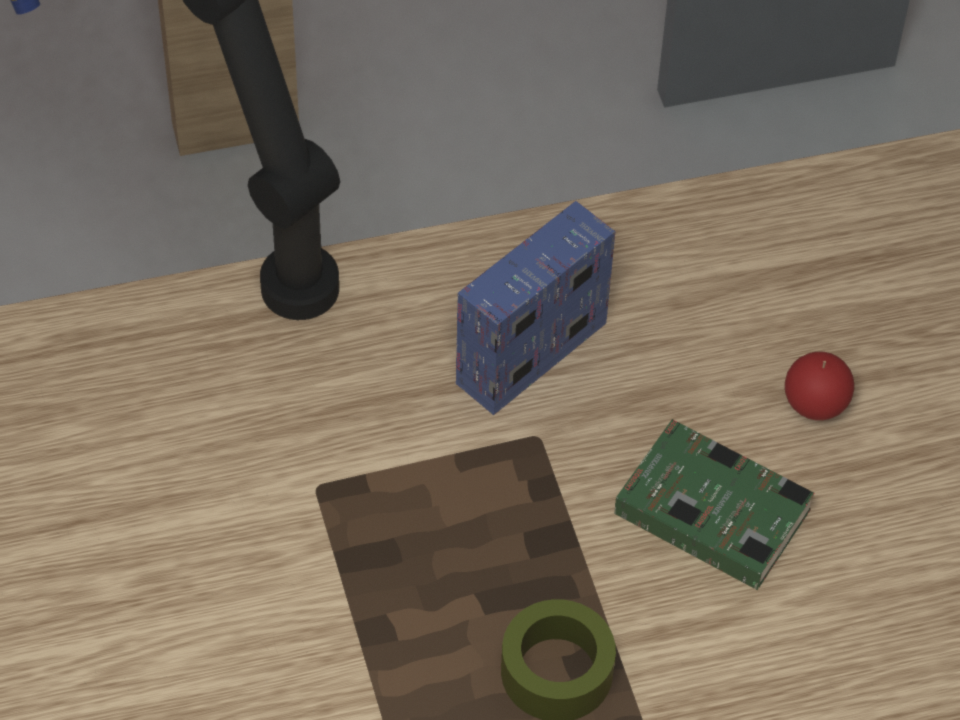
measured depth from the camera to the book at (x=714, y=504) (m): 2.71
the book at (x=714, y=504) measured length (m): 0.18
